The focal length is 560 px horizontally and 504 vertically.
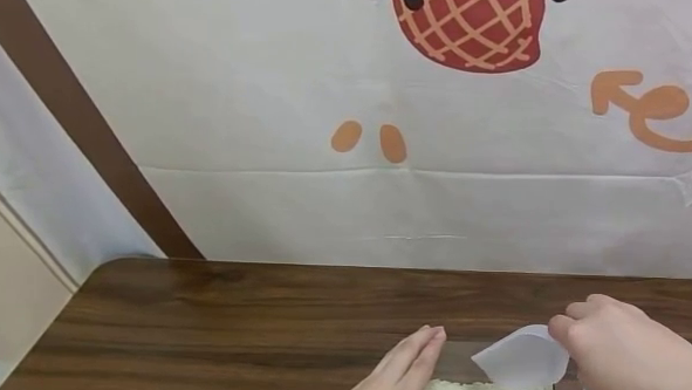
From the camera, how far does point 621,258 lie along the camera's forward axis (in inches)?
23.67

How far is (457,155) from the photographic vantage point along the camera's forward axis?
55.3 cm

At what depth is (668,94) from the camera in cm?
46.0

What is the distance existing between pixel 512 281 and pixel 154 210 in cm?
39.9

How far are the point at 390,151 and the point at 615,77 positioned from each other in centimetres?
22.3

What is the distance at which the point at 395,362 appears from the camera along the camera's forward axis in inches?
16.16

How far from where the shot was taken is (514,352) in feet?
1.329

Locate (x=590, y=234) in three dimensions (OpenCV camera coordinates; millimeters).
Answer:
(265, 43, 584)

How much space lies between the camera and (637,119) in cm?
48.0

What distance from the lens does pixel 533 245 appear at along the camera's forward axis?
613mm

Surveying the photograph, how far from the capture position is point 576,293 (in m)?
0.616

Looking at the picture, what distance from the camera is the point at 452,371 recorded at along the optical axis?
485 millimetres

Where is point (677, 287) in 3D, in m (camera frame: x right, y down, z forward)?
(0.391, 0.118, 0.598)

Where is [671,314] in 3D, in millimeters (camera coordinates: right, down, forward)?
(357, 143, 552)
